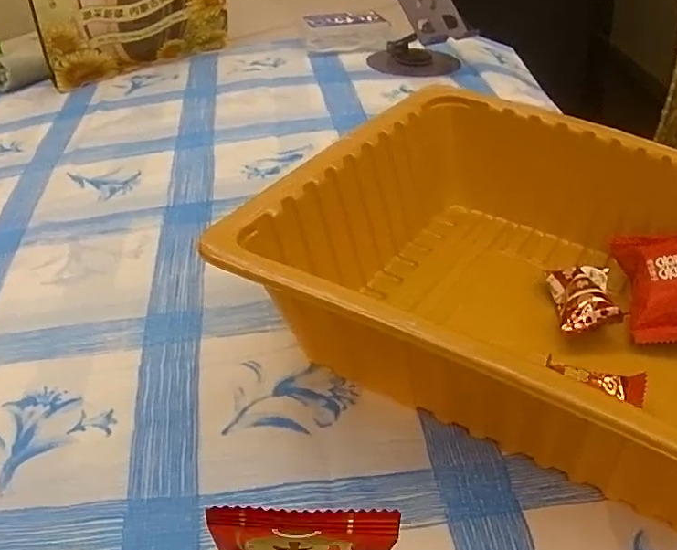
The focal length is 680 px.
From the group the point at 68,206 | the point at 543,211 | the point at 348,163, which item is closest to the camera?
the point at 348,163

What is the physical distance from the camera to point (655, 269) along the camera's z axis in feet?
1.007

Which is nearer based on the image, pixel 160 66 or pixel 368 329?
pixel 368 329

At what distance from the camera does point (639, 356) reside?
29.4 centimetres

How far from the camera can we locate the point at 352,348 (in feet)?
0.857

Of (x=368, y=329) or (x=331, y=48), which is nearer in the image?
(x=368, y=329)

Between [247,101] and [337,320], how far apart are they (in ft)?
1.158

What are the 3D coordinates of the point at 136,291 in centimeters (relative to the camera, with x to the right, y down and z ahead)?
(-10.4, 0.7, 34.4)

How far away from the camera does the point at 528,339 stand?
0.306 metres

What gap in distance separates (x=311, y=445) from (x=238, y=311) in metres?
0.093

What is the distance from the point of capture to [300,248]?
0.295m

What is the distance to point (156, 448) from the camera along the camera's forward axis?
0.257 m

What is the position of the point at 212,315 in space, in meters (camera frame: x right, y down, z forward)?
(-0.060, 0.019, 0.324)

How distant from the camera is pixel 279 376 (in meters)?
0.288

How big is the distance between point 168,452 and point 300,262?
0.320 ft

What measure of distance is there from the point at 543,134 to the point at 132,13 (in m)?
0.445

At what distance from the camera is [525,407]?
8.70 inches
